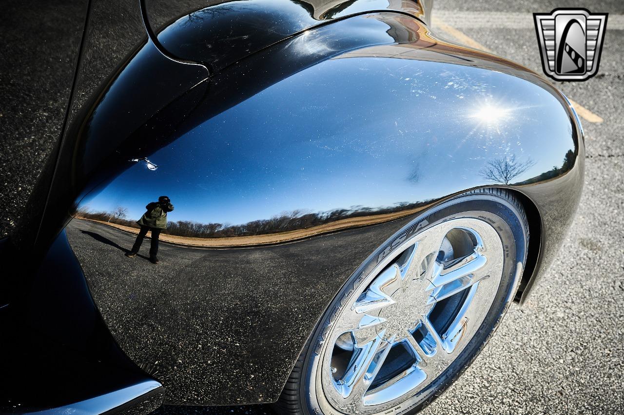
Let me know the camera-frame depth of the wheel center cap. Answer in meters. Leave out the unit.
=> 1.37
